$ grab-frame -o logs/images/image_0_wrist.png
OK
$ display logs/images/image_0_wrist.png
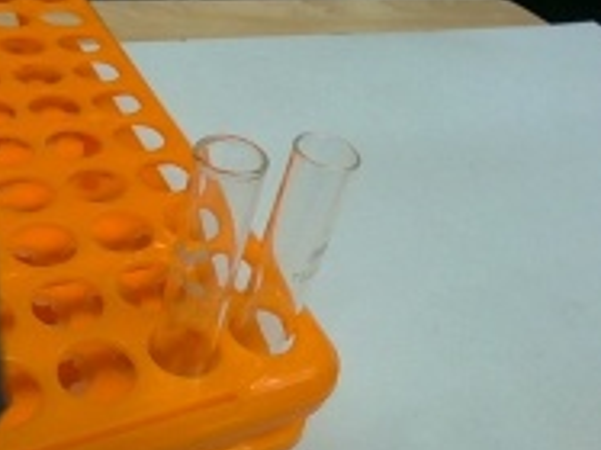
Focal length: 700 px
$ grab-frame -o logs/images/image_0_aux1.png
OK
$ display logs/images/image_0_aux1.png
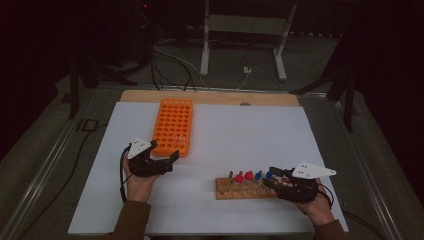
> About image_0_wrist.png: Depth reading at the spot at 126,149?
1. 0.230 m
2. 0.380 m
1
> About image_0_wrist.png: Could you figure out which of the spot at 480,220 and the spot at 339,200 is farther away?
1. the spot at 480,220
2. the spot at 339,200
1
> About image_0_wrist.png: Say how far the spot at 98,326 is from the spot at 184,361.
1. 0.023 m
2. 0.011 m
1
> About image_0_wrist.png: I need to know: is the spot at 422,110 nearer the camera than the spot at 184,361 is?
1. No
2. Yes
1
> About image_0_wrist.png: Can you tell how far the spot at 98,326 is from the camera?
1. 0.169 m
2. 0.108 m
1
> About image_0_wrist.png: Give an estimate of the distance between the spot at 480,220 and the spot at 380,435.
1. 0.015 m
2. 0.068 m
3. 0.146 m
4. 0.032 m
3
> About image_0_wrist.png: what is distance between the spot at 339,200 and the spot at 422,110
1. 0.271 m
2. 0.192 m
1
